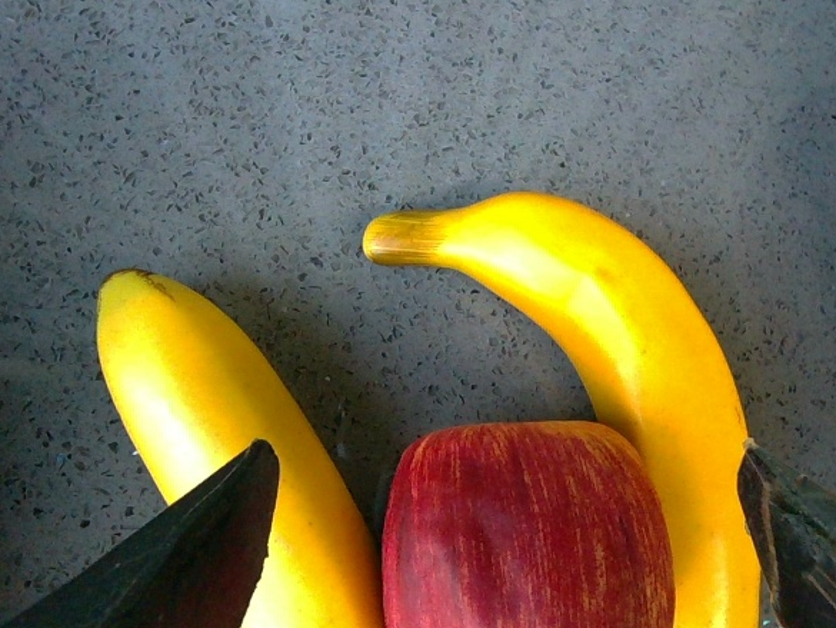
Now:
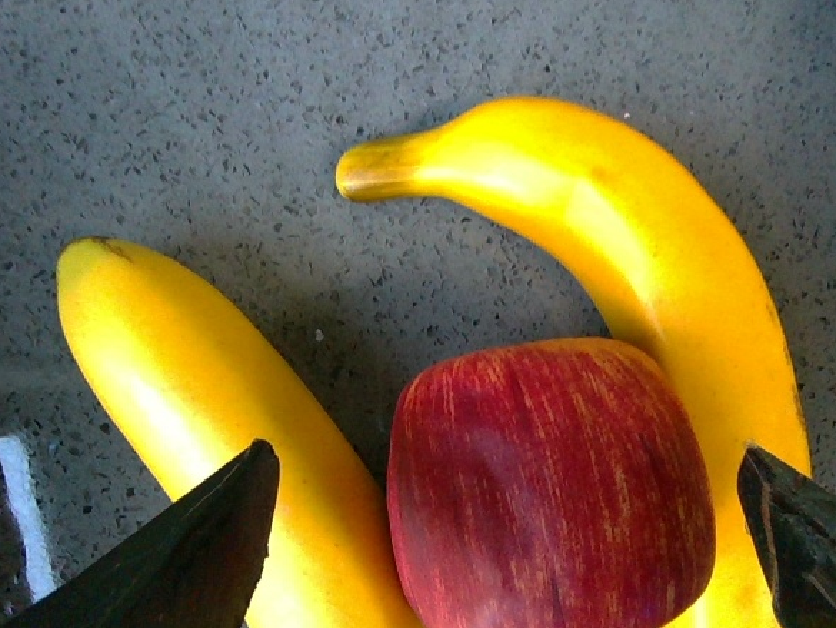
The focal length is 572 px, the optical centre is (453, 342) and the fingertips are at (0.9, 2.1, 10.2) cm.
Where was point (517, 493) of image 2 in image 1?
[509, 559]
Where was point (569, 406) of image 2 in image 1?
[562, 486]
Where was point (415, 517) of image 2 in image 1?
[412, 569]
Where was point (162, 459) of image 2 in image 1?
[175, 486]
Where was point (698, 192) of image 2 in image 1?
[684, 297]
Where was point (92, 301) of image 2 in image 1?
[130, 331]
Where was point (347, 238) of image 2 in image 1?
[365, 295]
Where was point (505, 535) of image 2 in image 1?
[495, 596]
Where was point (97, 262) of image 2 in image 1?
[139, 295]
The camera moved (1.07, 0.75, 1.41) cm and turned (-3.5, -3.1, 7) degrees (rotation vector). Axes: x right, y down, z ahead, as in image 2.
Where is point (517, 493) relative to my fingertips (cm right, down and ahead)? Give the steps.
In image 1: (509, 559)
Lens distortion: small
Corrected for the turn = (509, 559) rotated by (3.5, 3.1, -7) degrees = (563, 511)
Parallax in x = 563 - 517 = 46 px
Pixels from centre = 563 - 453 = 110 px
Depth = (focal length · move right - pixels from centre · move ahead) / parallax = (572 · 1.07 - 110 · 1.41) / 46 = (612.04 - 155.1) / 46 = 456.94 / 46 = 9.9 cm
Right of the camera = (x - centre x) · depth / focal length = (517 - 453) · 9.9 / 572 = 1.1 cm
Down from the camera = (y - centre y) · depth / focal length = (493 - 342) · 9.9 / 572 = 2.6 cm
Offset = (right, down, depth) - fingertips = (1.1, 2.6, 9.9) - (0.9, 2.1, 10.2) = (0.2, 0.5, -0.3) cm
Would closing now pinch that exact spot? yes
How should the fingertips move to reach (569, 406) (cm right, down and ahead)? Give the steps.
In image 1: (562, 486)
Lens distortion: small
Corrected for the turn = (562, 486) rotated by (3.5, 3.1, -7) degrees = (607, 435)
Parallax in x = 607 - 569 = 38 px
Pixels from centre = 607 - 453 = 154 px
Depth = (focal length · move right - pixels from centre · move ahead) / parallax = (572 · 1.07 - 154 · 1.41) / 38 = (612.04 - 217.14) / 38 = 394.9 / 38 = 10.4 cm
Right of the camera = (x - centre x) · depth / focal length = (569 - 453) · 10.4 / 572 = 2.1 cm
Down from the camera = (y - centre y) · depth / focal length = (406 - 342) · 10.4 / 572 = 1.2 cm
Offset = (right, down, depth) - fingertips = (2.1, 1.2, 10.4) - (0.9, 2.1, 10.2) = (1.2, -0.9, 0.2) cm
Would closing now pinch that exact spot? maybe
